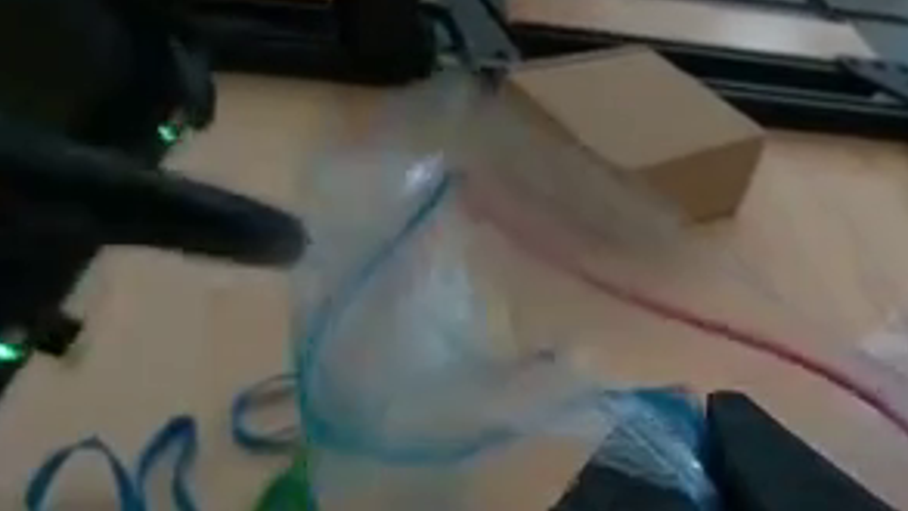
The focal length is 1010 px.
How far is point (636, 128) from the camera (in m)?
0.520
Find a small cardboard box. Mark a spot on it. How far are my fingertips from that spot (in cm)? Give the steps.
Where the fingertips would meet: pixel (687, 432), depth ≈ 10.9 cm
Small cardboard box: pixel (618, 100), depth ≈ 54.0 cm
Ahead = object depth - fingertip depth = 54.0 - 10.9 = 43.1 cm
Right of the fingertips ≈ 0.5 cm
Down from the fingertips ≈ -10.4 cm
Total distance = √(ahead² + right² + down²) = √(43.1² + 0.5² + (-10.4)²) = 44.3 cm
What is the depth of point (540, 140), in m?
0.531
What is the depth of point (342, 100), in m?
0.582
